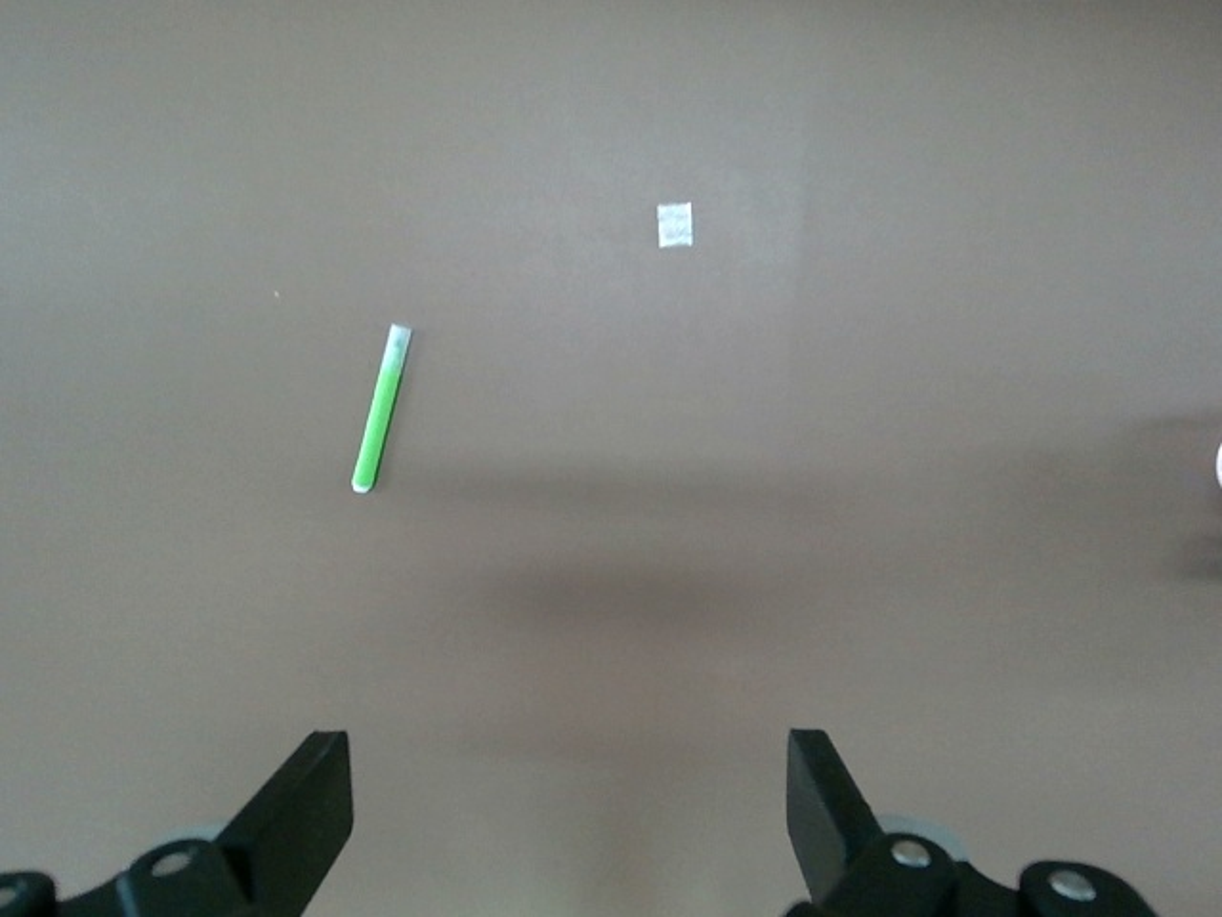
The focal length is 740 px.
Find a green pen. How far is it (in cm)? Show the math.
Position in the image: (401, 335)
Edges: (361, 491), (401, 326)
Apparent size = sqrt((401 - 361)^2 + (491 - 326)^2) = 170 px
Physical size ≈ 13.1 cm
Distance = focal length * physical size / apparent size = 740 * 13.1 / 170 = 57.0 cm
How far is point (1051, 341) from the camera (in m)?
0.532
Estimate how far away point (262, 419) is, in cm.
56.8
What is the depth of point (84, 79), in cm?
52.5
